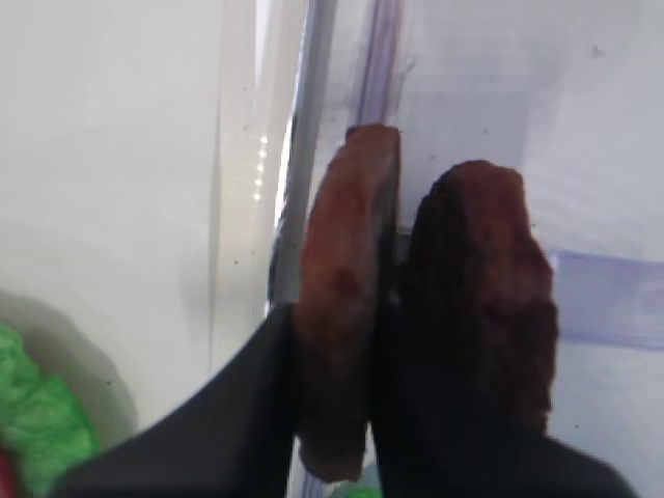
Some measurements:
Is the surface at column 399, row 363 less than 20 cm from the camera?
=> yes
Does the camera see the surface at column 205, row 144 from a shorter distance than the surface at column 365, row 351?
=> no
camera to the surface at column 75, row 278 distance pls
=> 18.4 cm
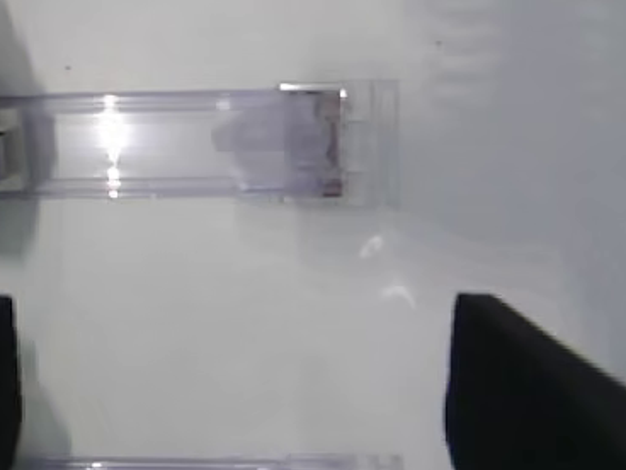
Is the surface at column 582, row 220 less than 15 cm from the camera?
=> no
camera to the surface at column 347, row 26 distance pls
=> 25.4 cm
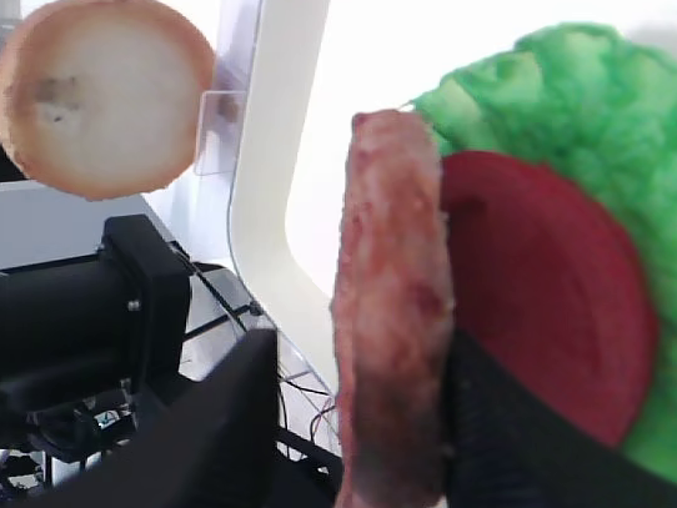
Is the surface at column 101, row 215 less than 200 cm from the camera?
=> yes
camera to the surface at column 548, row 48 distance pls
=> 13.5 cm
